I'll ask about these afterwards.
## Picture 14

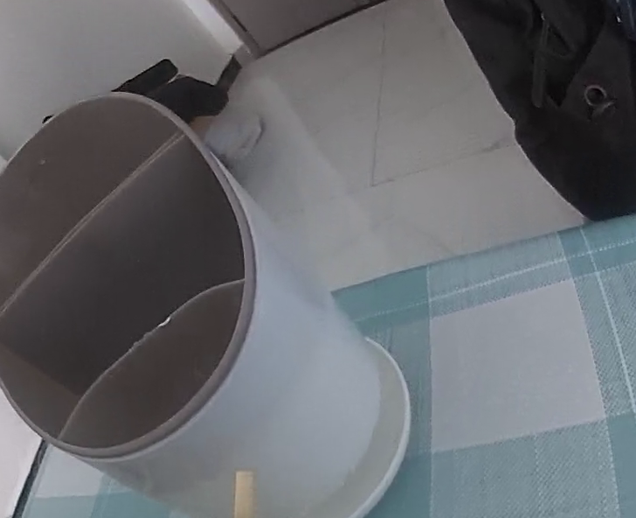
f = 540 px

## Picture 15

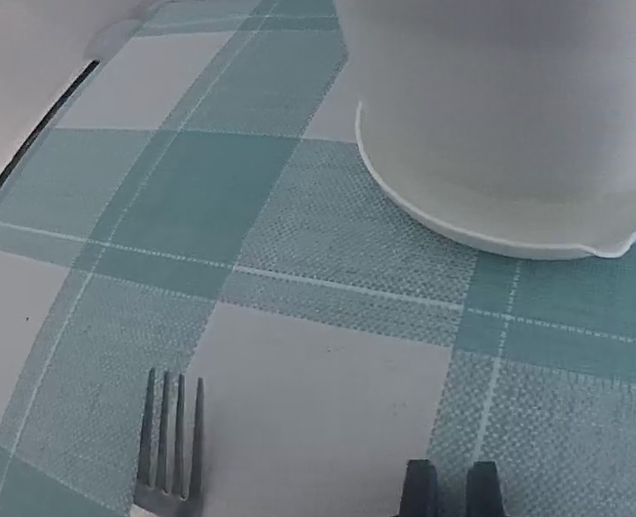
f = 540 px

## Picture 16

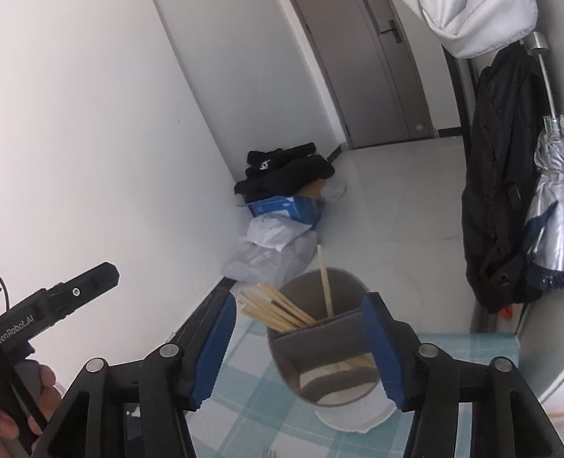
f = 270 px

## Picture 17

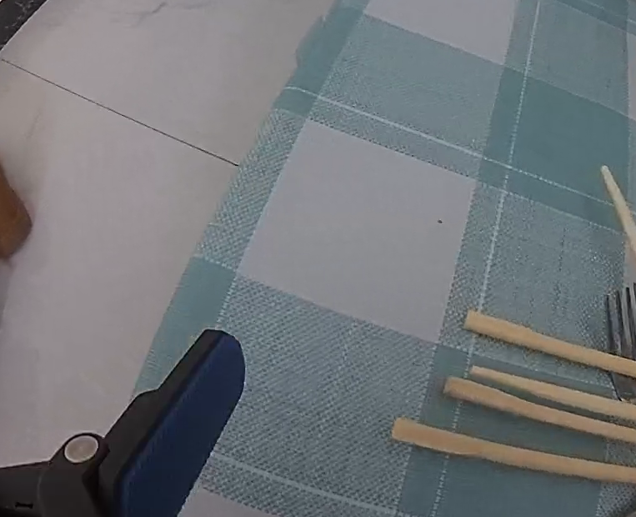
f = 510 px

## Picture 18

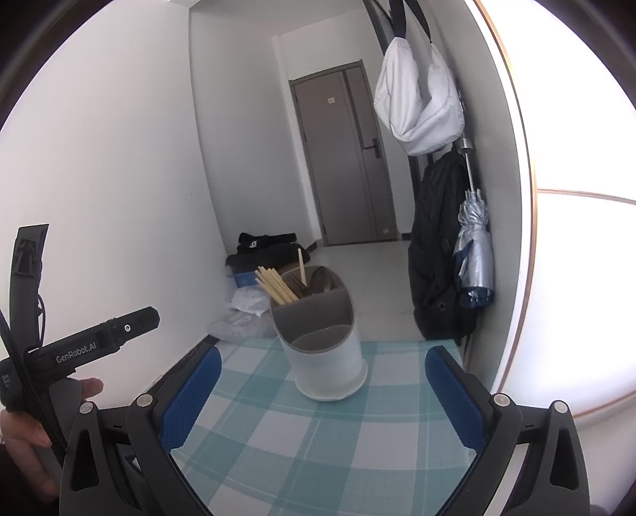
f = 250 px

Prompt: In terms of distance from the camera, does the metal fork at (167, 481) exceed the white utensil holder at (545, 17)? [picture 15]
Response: Yes.

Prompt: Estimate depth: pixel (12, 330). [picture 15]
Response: 184 millimetres, roughly.

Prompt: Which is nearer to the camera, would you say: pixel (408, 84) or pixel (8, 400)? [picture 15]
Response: Going with pixel (408, 84).

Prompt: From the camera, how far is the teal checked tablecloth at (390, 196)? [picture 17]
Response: Its depth is about 191 millimetres.

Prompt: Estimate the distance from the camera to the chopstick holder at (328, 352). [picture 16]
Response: Roughly 249 millimetres.

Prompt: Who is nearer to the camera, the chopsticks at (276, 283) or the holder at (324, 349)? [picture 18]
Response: The holder is closer to the camera.

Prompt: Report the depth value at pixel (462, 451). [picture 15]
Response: I'd say 119 millimetres.

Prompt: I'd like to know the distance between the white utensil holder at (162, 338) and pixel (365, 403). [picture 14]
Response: roughly 78 millimetres

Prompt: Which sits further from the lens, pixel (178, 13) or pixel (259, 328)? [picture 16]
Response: Pixel (178, 13) is further away.

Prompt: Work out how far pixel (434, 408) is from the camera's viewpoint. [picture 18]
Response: Around 263 millimetres.

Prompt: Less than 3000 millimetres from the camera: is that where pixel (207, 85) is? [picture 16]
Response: Yes.

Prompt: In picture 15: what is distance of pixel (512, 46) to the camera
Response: It's roughly 88 millimetres from the lens.

